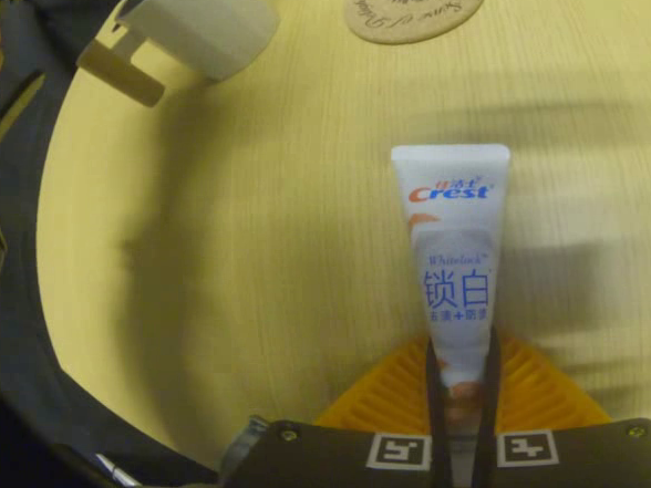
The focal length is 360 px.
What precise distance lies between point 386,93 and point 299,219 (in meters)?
0.090

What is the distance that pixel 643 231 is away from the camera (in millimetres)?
107

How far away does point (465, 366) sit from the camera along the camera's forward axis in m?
0.119

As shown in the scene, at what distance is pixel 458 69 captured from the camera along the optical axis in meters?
0.154

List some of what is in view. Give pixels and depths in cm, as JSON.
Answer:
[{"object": "white toothpaste tube", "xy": [453, 253], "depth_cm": 12.3}, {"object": "white cup", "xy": [202, 10], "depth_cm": 16.7}]

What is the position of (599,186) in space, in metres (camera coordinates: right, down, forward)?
(0.118, -0.026, 0.118)

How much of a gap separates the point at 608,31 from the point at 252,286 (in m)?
0.263

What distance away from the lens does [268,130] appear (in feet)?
0.692

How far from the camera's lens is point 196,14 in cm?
16.9

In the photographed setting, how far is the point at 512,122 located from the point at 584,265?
0.084 meters

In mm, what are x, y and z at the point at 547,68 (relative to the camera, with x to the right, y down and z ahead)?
(105, -101, 130)

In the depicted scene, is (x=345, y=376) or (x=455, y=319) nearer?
(x=455, y=319)

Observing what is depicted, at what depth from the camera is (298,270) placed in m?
0.192

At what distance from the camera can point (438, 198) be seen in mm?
131

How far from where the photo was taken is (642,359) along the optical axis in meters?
0.105

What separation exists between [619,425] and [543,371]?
4.5cm
